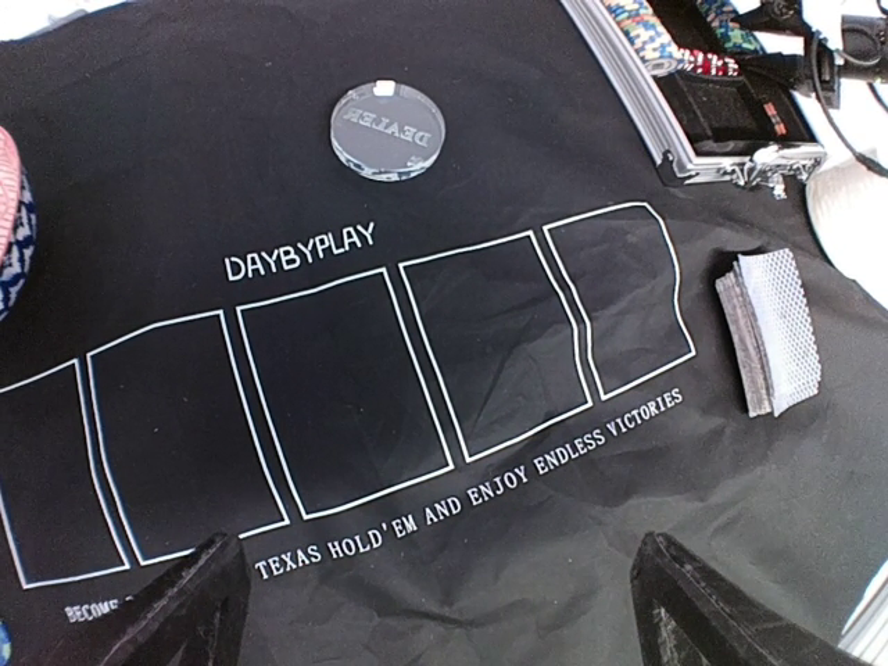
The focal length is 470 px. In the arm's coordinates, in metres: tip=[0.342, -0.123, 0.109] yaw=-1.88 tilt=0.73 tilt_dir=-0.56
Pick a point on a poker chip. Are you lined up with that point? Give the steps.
Poker chip: pixel (386, 128)
Going straight down, the gripper lands at: (389, 510)
Error right in the picture ≈ -0.007 m
Error up in the picture ≈ 0.184 m
Picture right, in the arm's axes = (cos(yaw), sin(yaw)) = (cos(-1.88), sin(-1.88)) = (-0.304, -0.953)
Picture up, in the arm's axes = (-sin(yaw), cos(yaw)) = (0.953, -0.304)
Move = error right × picture right + error up × picture up = -0.007 × (-0.304, -0.953) + 0.184 × (0.953, -0.304) = (0.177, -0.049) m
Target = tip + move = (0.342, -0.123) + (0.177, -0.049) = (0.519, -0.172) m
Length of the move = √(0.177² + (-0.049)²) = 0.184 m
Lined up (within 0.02 m)? 0.184 ≥ 0.02, so no
